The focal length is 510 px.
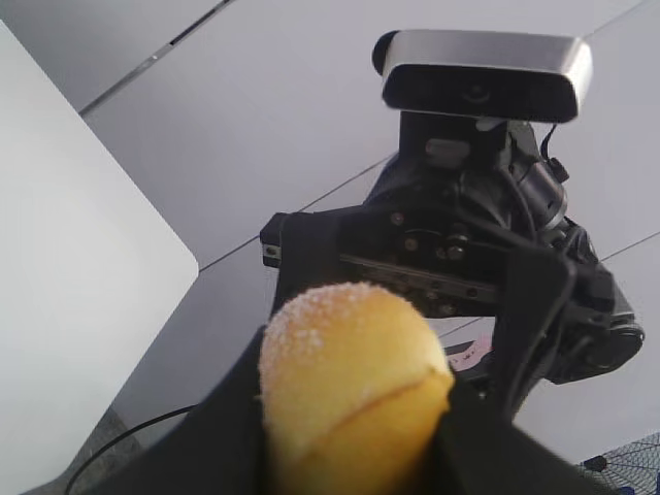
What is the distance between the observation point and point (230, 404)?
84 mm

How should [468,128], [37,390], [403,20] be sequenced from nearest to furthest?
[468,128] < [37,390] < [403,20]

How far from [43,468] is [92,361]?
0.12 metres

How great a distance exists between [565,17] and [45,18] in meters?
0.88

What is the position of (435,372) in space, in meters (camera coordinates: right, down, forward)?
(0.016, 0.022, 0.080)

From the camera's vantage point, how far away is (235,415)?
81 millimetres

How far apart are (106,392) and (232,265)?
1.892 ft

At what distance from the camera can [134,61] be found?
2.928ft

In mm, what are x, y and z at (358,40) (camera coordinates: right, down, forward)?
(47, -327, 876)

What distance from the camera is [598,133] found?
3.081ft

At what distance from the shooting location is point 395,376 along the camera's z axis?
0.244 feet

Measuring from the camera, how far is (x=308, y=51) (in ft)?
2.90

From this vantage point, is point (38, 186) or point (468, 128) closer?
point (468, 128)

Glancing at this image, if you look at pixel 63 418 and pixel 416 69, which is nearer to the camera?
pixel 416 69

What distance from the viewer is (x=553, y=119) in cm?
18.4

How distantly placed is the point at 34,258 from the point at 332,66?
1.893 ft

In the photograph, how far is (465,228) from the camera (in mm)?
191

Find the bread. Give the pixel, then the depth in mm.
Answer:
(350, 382), 73 mm
